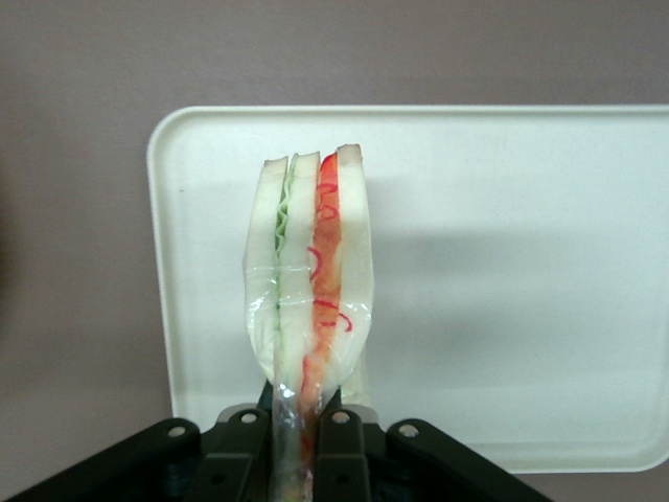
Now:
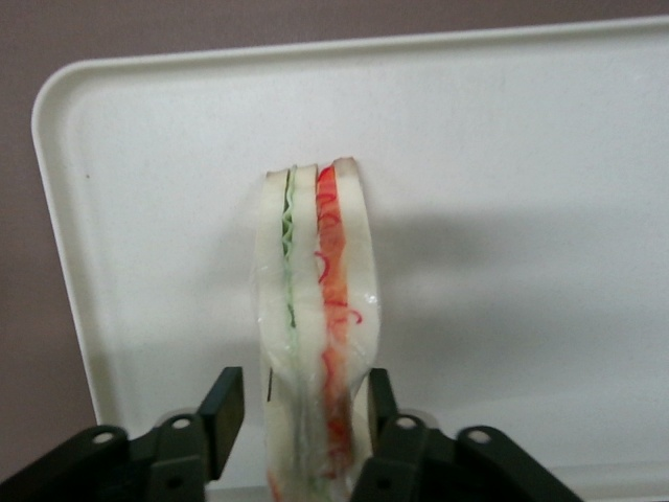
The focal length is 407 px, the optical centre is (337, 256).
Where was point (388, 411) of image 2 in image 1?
on the gripper
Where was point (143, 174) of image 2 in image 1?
[226, 192]
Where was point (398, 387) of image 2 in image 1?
[409, 370]
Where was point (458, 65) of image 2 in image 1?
[472, 127]
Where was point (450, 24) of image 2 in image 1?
[468, 97]
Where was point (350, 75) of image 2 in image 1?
[391, 129]
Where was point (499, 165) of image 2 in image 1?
[498, 204]
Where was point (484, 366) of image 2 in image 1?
[477, 358]
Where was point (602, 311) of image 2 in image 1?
[570, 320]
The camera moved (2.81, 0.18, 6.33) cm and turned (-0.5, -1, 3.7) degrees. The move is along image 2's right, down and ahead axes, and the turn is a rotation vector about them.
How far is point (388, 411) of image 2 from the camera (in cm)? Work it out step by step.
Match in image 1: it moves with the camera, so can't triangulate
Depth by eye: about 12.3 cm
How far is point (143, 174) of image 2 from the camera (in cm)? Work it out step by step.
Match in image 1: (226, 192)
Lens distortion: small
Corrected for the turn = (226, 192) rotated by (0.5, 1, -3.7) degrees = (229, 196)
Parallax in x = 229 - 143 = 86 px
Pixels from centre = 229 - 337 = -108 px
Depth = (focal length * move right - pixels from centre * move ahead) / parallax = (407 * 2.81 - (-108) * 6.33) / 86 = (1143.67 - (-683.64)) / 86 = 1827.31 / 86 = 21.2 cm
